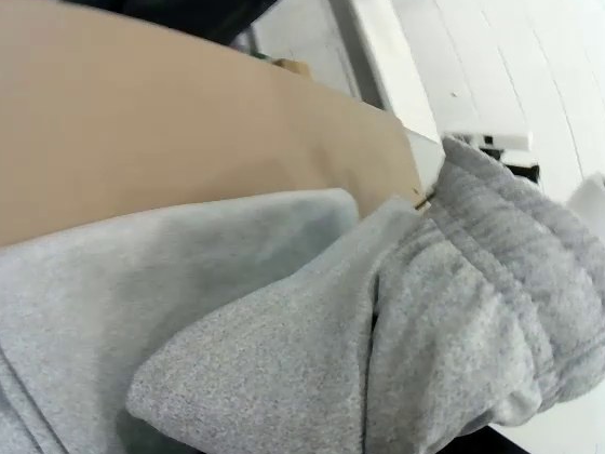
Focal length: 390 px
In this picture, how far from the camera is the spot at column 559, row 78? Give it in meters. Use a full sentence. In camera coordinates, the spot at column 559, row 78 has a depth of 1.317 meters.
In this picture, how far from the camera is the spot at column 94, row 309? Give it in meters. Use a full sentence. In camera coordinates, the spot at column 94, row 309 has a depth of 0.140 meters.
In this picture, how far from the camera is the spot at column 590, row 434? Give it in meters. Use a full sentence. In camera coordinates, the spot at column 590, row 434 has a depth of 1.356 meters.
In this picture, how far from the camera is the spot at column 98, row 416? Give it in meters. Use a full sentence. In camera coordinates, the spot at column 98, row 416 has a depth of 0.126 meters.
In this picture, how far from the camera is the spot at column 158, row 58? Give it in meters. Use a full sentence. In camera coordinates, the spot at column 158, row 58 has a depth of 0.201 meters.
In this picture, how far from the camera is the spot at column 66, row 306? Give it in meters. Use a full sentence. In camera coordinates, the spot at column 66, row 306 has a depth of 0.129 meters.
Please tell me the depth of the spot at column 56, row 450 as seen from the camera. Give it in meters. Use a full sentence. The spot at column 56, row 450 sits 0.106 meters from the camera.
